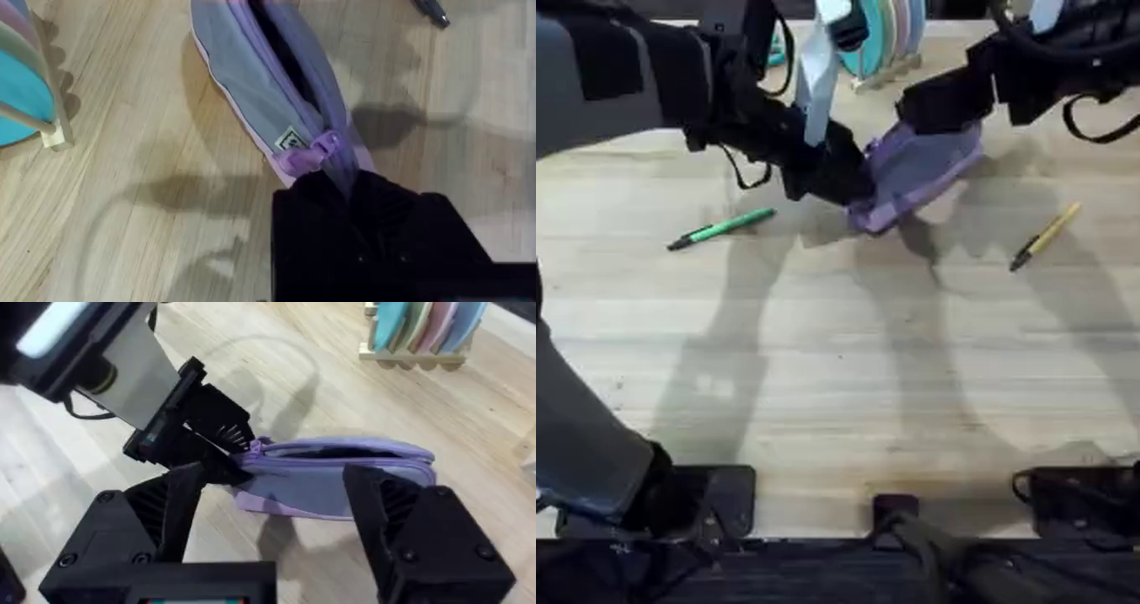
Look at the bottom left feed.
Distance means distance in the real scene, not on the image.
Q1. Measure how far point (208, 453) and point (161, 434) are from each other.
A1. 50 millimetres

Q2. Which of point (67, 530) and point (502, 529) is at the greater distance from the camera?
A2. Point (67, 530)

Q3. between point (493, 507) and point (161, 434) which is further from camera
A3. Point (493, 507)

Q4. Compute the depth of point (64, 323) in camera coordinates.
A4. 132 millimetres

Q5. How far off is point (208, 453) from whoever took this picture?
A5. 294 millimetres

